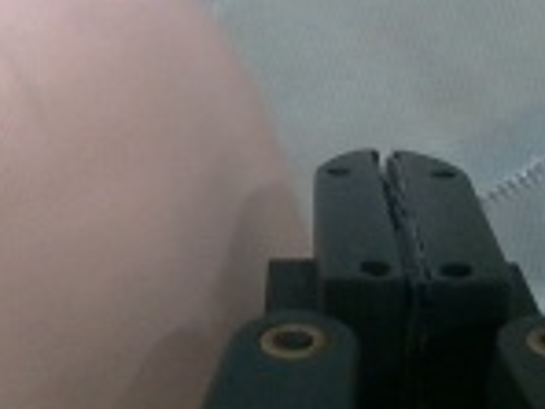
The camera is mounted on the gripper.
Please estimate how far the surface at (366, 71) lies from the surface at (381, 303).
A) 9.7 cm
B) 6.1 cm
A
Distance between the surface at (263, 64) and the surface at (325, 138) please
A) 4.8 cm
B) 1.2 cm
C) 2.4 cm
C
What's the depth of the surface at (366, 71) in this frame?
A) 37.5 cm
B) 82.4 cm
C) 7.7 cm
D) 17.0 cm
D
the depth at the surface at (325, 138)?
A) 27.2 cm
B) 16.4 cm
B
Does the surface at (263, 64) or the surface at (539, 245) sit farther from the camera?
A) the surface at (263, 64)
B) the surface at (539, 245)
A
